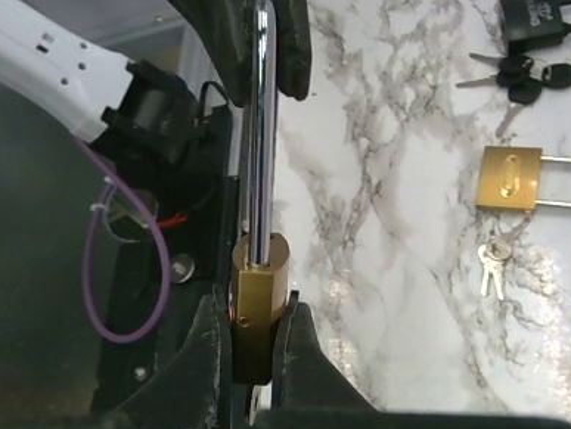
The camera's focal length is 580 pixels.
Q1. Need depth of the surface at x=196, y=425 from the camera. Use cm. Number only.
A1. 7.2

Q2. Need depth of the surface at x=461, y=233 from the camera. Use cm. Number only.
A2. 47.0

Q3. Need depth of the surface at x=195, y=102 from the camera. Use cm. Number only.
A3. 50.4

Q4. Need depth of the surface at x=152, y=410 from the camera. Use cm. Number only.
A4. 7.9

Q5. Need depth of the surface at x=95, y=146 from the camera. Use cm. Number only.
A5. 47.4

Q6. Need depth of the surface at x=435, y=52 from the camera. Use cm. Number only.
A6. 56.9

